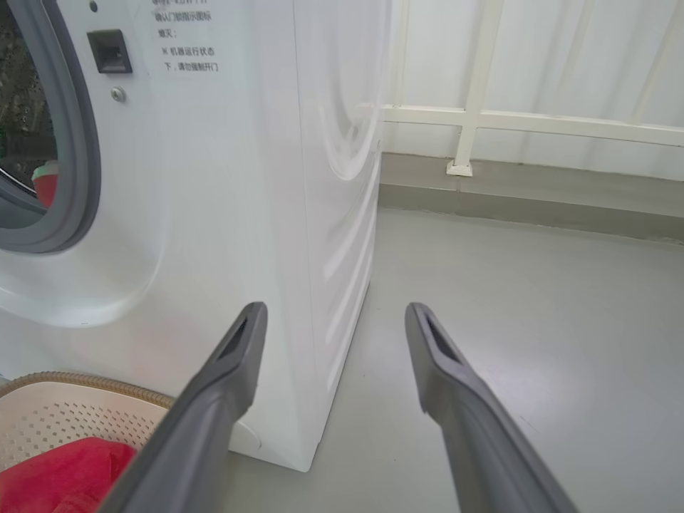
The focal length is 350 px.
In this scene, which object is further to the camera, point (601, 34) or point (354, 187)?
point (601, 34)

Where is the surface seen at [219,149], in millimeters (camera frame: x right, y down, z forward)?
(-63, -54, 172)

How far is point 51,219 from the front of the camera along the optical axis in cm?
26.1

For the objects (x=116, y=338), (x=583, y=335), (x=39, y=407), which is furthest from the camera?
(x=583, y=335)

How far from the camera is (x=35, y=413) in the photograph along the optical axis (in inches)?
14.97

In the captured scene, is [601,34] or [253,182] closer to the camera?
[253,182]

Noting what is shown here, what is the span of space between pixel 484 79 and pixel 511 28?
14.1 cm

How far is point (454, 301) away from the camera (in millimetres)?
698

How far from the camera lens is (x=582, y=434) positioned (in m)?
0.478

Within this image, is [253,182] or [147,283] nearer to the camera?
[253,182]

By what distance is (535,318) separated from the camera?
0.660 metres

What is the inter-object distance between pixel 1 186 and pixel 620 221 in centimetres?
116.6

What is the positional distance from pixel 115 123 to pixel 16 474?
0.399 meters

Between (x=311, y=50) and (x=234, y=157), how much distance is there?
0.262 feet

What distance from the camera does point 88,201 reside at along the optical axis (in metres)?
0.243

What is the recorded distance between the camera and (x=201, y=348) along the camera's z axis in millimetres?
286

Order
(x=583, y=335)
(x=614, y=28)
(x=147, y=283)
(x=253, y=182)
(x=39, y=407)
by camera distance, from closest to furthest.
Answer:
(x=253, y=182) < (x=147, y=283) < (x=39, y=407) < (x=583, y=335) < (x=614, y=28)

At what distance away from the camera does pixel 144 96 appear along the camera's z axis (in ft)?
0.597

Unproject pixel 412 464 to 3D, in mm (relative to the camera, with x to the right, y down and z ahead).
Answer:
(87, 262, 440)

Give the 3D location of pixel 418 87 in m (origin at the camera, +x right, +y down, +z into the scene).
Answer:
(0.197, -0.439, 0.913)

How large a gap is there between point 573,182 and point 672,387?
1.919 feet

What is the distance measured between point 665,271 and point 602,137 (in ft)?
1.118

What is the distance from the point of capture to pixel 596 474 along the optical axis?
43.4cm
